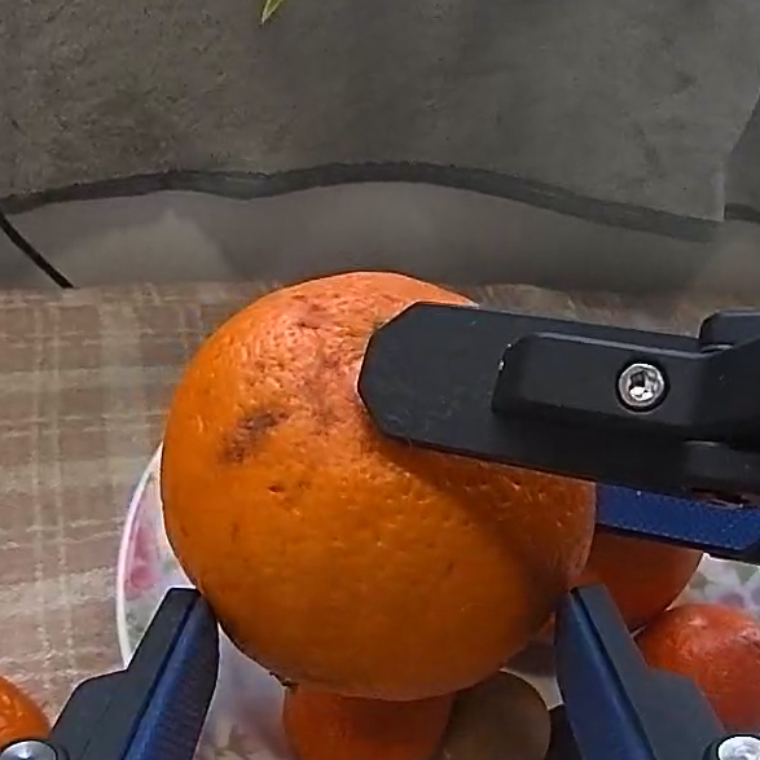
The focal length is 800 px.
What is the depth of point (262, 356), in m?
0.113
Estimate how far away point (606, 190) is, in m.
0.309
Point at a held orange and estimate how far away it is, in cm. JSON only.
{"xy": [365, 497], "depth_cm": 10.2}
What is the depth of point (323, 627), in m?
0.105
